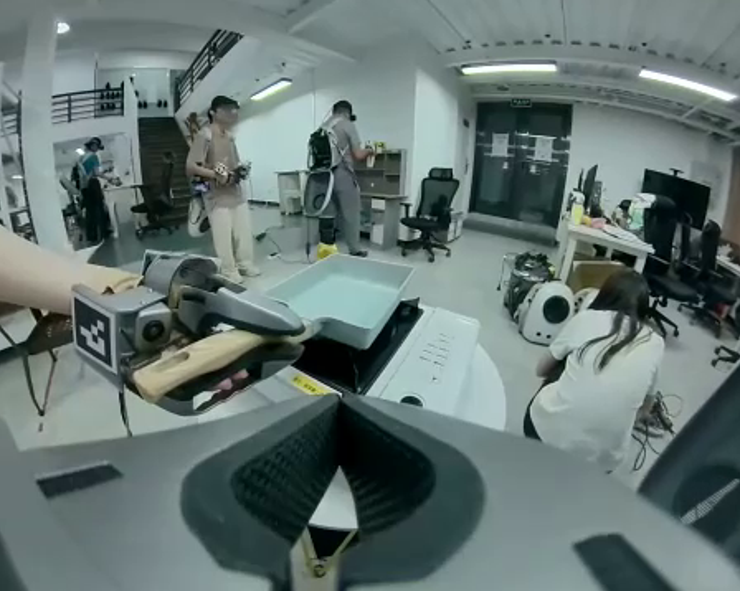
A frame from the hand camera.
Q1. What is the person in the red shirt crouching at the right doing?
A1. The crouching person's shirt is white, not red.

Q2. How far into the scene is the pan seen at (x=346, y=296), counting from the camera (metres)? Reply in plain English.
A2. 0.39 metres.

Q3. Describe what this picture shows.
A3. A gripper holds a wooden handle beside a pale rectangular pan in a bright workshop-like office, with several people standing or crouching in the background.

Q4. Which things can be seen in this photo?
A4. Gripper, wooden handle, rectangular pan, people, office chairs, desks, monitors, stairs, dark double doors, ceiling lights

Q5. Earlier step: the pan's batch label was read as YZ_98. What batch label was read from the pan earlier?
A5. YZ_98

